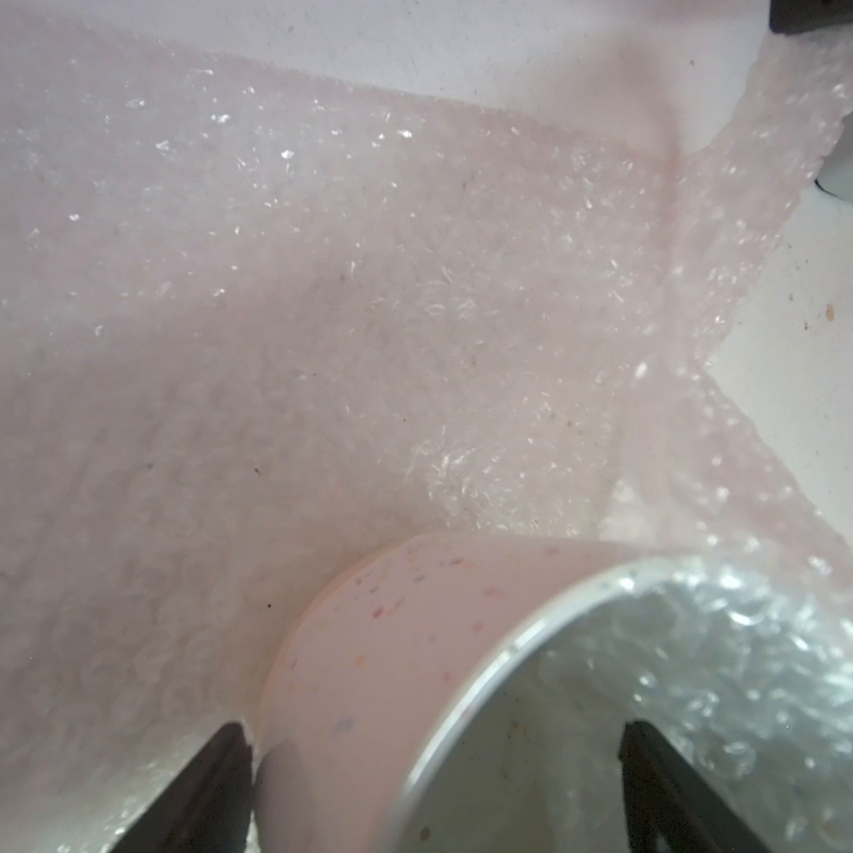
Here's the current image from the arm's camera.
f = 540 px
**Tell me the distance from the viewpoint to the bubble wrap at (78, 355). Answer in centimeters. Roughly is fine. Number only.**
12

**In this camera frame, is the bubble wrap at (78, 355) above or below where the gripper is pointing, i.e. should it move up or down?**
up

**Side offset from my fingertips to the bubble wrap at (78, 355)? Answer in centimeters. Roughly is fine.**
left: 8

